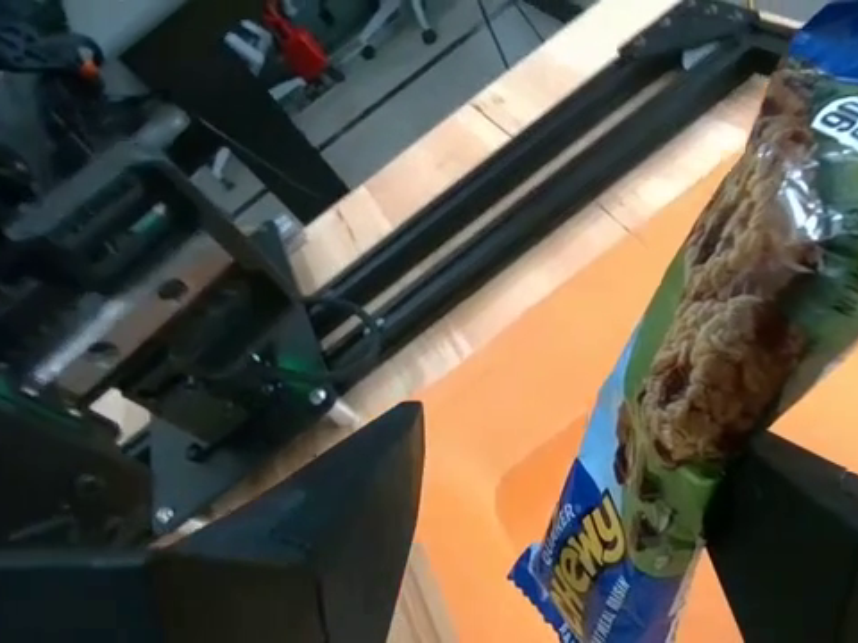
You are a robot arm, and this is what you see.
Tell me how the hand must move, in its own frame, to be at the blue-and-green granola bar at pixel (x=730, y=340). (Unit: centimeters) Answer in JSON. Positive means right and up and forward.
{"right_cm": 2.1, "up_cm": 2.6, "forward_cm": -2.4}
